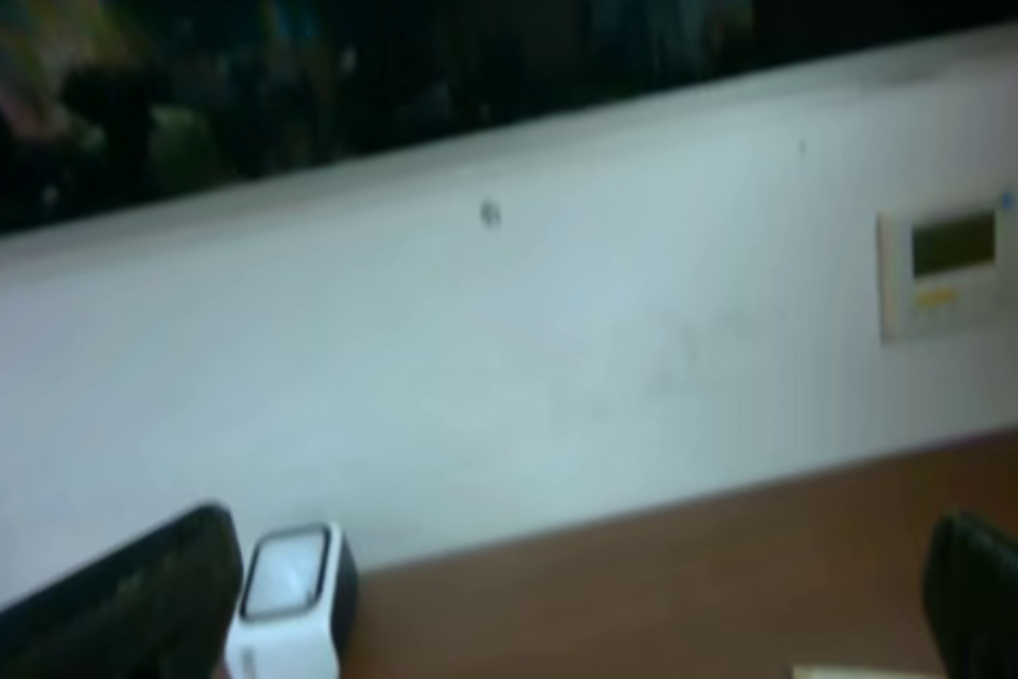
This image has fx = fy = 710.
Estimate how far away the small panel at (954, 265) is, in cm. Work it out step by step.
Real size ≈ 12.2 cm
Edges: (882, 276), (1009, 258)
Size in pixels = √((1009 - 882)² + (276 - 258)²) = 128 px
Distance = focal length × real size / size in pixels = 710 × 12.2 / 128 = 67.7 cm
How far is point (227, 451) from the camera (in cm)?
65.6
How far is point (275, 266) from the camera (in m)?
0.600
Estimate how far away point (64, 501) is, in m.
0.658
